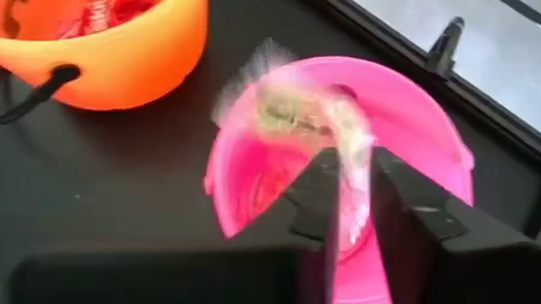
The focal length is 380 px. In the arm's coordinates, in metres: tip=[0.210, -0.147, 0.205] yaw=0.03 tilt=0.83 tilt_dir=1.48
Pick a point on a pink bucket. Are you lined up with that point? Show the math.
Pink bucket: at (415, 130)
Spot straight below the gripper: (298, 247)
Error right in the picture ≈ 0.068 m
Error up in the picture ≈ 0.064 m
Picture right, in the arm's axes = (cos(yaw), sin(yaw)) = (cos(0.03), sin(0.03)) = (1.000, 0.030)
Picture up, in the arm's axes = (-sin(yaw), cos(yaw)) = (-0.030, 1.000)
Move = error right × picture right + error up × picture up = 0.068 × (1.000, 0.030) + 0.064 × (-0.030, 1.000) = (0.066, 0.066) m
New position = tip + move = (0.210, -0.147) + (0.066, 0.066) = (0.276, -0.081) m
Length of the move = √(0.066² + 0.066²) = 0.093 m
Lined up (within 0.02 m)? 0.093 ≥ 0.02, so no
